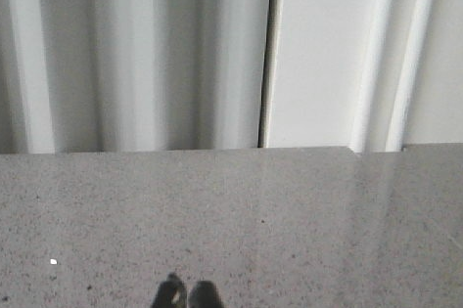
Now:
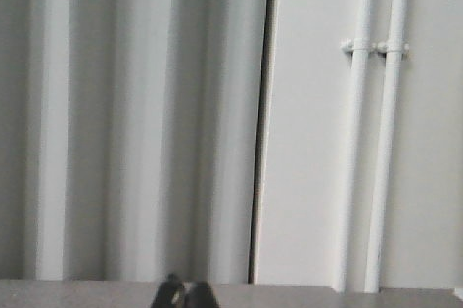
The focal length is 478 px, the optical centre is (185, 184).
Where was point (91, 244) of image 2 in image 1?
[82, 112]
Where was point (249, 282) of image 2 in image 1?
[259, 145]
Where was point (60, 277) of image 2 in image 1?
[52, 149]
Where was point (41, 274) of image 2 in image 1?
[31, 144]
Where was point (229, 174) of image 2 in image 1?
[237, 22]
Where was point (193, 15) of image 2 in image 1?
out of view
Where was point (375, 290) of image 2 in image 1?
[397, 148]
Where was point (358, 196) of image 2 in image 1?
[390, 41]
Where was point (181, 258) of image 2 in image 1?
[184, 123]
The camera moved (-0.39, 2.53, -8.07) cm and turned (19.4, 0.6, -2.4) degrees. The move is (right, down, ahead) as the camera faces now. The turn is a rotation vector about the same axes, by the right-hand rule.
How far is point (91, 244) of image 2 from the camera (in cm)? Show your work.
Same point in image 1: (82, 112)
Lens distortion: small
With the camera's turn undone = (82, 112) rotated by (-19.4, -0.6, 2.4) degrees = (76, 271)
Parallax in y = 271 - 244 = 27 px
Pixels from centre = 271 - 184 = 87 px
Depth = (focal length * move down - pixels from centre * move ahead) / parallax = (478 * 2.53 - 87 * (-8.07)) / 27 = (1209.34 - (-702.09)) / 27 = 1911.43 / 27 = 70.8 cm
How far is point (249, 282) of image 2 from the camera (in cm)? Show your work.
Same point in image 1: (259, 145)
Lens distortion: small
With the camera's turn undone = (259, 145) rotated by (-19.4, -0.6, 2.4) degrees = (254, 313)
Parallax in y = 313 - 282 = 31 px
Pixels from centre = 313 - 184 = 129 px
Depth = (focal length * move down - pixels from centre * move ahead) / parallax = (478 * 2.53 - 129 * (-8.07)) / 31 = (1209.34 - (-1041.03)) / 31 = 2250.37 / 31 = 72.6 cm
